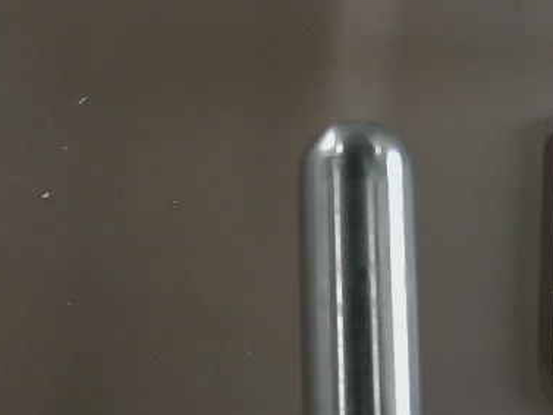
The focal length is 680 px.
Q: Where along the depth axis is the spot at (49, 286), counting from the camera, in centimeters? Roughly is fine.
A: About 42 cm.
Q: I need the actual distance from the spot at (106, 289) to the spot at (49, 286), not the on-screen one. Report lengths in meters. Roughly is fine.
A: About 0.03 m.
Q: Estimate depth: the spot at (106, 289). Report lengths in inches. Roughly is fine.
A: About 17 in.
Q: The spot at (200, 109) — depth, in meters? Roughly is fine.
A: About 0.47 m.
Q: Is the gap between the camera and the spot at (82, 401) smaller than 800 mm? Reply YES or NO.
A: YES.
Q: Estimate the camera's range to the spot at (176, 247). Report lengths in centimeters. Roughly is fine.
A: About 43 cm.
